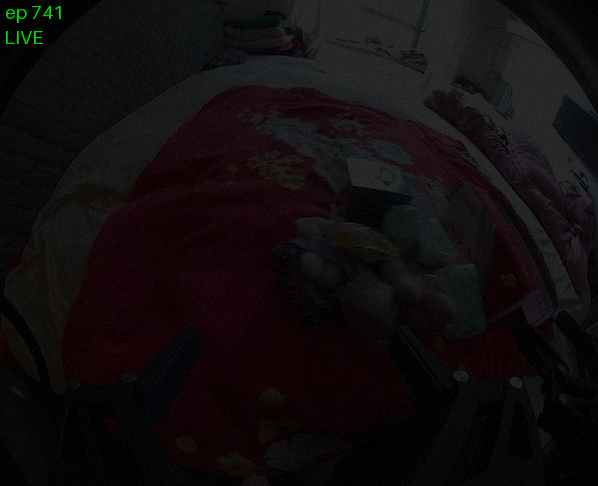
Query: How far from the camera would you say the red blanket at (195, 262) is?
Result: 0.212 m
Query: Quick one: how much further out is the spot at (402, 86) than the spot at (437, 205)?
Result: 0.866 m
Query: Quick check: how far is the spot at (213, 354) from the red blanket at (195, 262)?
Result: 0.095 m
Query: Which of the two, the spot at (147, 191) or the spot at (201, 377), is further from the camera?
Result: The spot at (147, 191)
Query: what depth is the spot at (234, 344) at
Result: 0.170 m
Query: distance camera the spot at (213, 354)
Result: 0.161 m
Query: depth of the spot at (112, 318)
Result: 0.160 m
